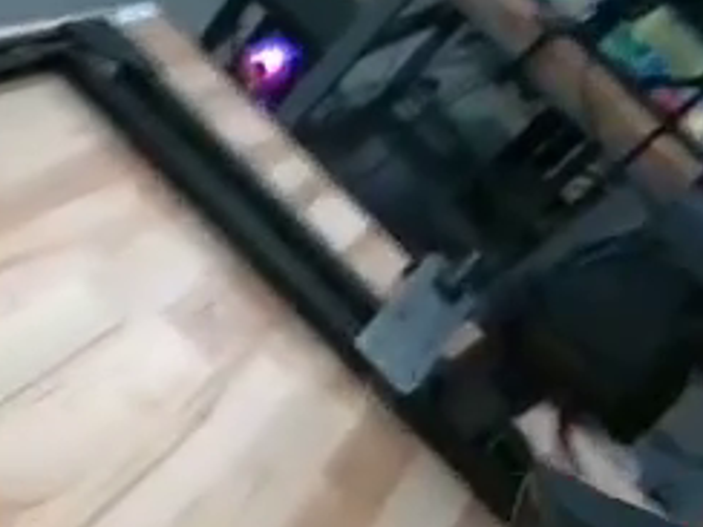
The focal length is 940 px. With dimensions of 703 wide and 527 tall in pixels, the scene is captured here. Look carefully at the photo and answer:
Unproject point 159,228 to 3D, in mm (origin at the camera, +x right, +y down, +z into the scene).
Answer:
(-124, -23, 600)

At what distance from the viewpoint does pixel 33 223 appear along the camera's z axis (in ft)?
1.696

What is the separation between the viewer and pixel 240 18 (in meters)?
2.247

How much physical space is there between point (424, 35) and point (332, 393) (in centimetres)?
263.6

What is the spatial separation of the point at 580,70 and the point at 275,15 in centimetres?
67.1

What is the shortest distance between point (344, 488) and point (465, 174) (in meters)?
2.682

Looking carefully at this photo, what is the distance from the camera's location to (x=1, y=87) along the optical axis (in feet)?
1.916

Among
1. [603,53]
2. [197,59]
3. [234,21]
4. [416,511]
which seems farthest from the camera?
[234,21]

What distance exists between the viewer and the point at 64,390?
1.472 ft

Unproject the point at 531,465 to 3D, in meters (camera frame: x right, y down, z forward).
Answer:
(0.121, 0.141, 0.676)

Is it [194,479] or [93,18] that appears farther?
[93,18]

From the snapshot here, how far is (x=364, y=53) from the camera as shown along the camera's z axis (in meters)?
2.078

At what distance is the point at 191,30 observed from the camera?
3175mm

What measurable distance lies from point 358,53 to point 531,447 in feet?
4.893

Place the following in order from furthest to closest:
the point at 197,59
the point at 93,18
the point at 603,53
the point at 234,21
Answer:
the point at 234,21
the point at 603,53
the point at 197,59
the point at 93,18

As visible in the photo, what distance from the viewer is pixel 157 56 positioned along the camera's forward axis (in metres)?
0.743

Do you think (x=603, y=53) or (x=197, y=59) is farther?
(x=603, y=53)

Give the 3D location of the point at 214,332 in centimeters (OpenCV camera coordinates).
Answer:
(-8.4, 4.2, 56.6)

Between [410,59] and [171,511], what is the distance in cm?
279.1

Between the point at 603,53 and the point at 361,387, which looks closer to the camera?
the point at 361,387

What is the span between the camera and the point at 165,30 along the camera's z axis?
0.790 m

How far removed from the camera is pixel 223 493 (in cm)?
47.8

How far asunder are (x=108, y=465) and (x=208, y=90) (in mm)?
411
